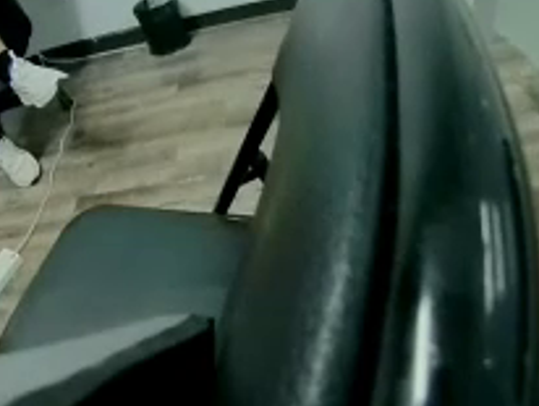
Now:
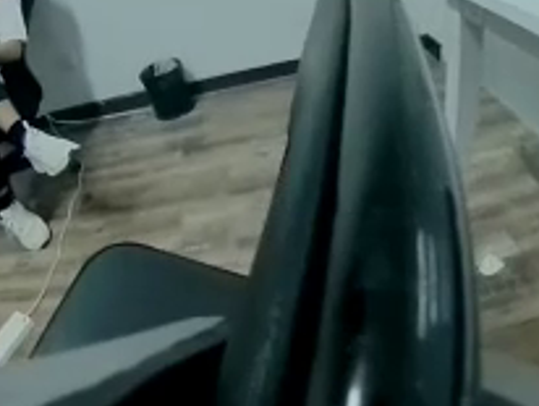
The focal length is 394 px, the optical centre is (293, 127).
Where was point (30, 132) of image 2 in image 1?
[16, 62]
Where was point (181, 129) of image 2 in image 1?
[177, 64]
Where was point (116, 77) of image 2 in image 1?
[108, 12]
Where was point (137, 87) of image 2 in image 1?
[131, 23]
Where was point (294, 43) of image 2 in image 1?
out of view
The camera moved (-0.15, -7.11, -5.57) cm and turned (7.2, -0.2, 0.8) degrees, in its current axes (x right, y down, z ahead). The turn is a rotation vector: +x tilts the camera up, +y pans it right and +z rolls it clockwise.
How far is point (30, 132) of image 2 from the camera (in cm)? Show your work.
Same point in image 1: (16, 62)
Lens distortion: too large to triangulate
Depth by eye: about 114.6 cm
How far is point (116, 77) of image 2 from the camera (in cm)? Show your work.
Same point in image 1: (108, 12)
Lens distortion: too large to triangulate
Depth by eye: about 200.5 cm
